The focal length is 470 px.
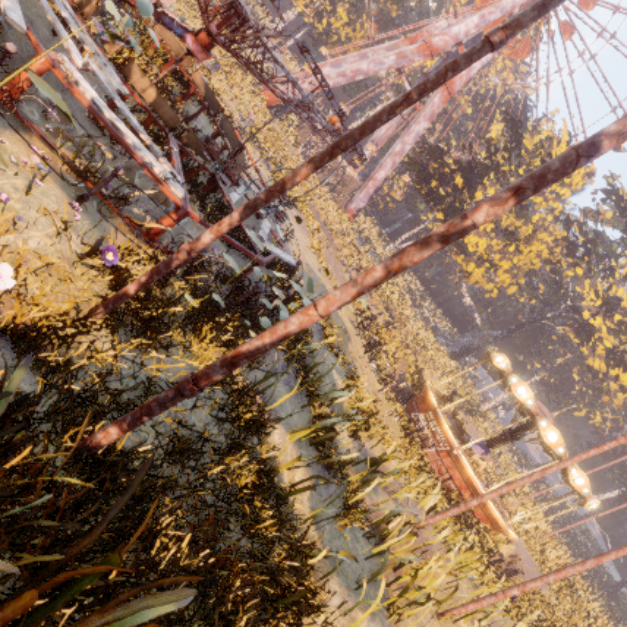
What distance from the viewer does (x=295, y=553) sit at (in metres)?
7.87

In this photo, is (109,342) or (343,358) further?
(343,358)

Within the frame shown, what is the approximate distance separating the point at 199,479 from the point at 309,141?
150ft

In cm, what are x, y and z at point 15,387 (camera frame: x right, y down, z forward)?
(-165, 41, 248)

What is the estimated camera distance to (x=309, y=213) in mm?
27544

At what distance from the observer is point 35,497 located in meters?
2.54

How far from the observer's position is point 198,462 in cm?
693

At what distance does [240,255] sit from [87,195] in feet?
21.8

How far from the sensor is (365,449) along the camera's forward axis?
14131 millimetres

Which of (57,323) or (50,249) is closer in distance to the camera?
(57,323)

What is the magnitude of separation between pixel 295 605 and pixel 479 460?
16.4m

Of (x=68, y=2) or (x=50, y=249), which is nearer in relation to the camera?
(x=50, y=249)

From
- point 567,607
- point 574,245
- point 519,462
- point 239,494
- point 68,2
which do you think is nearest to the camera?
point 239,494

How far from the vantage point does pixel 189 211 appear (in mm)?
8599

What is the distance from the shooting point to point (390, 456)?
13.3 metres

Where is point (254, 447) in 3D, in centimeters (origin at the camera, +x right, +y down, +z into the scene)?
(-101, 219, 779)

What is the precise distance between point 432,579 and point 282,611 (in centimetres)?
615

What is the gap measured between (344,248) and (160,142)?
29.6 meters

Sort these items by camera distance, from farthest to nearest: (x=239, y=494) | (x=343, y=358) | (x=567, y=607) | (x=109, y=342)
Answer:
(x=567, y=607) → (x=343, y=358) → (x=239, y=494) → (x=109, y=342)

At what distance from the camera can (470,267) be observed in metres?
38.8

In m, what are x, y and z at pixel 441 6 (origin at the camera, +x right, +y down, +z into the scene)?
(20.16, -49.06, 74.22)

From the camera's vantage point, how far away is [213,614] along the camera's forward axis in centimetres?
525

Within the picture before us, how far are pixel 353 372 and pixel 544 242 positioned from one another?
2827 cm
